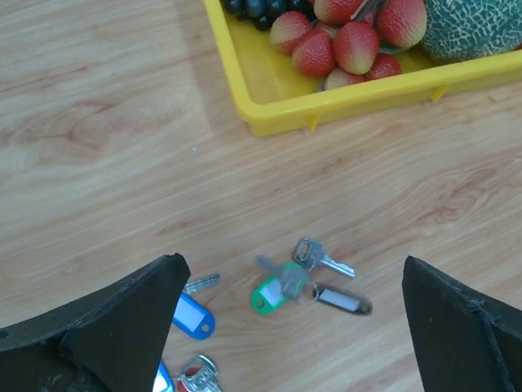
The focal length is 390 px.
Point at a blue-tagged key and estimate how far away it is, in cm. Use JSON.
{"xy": [192, 318], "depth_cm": 29.0}
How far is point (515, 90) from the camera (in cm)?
39.2
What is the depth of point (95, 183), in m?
0.312
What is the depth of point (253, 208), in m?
0.323
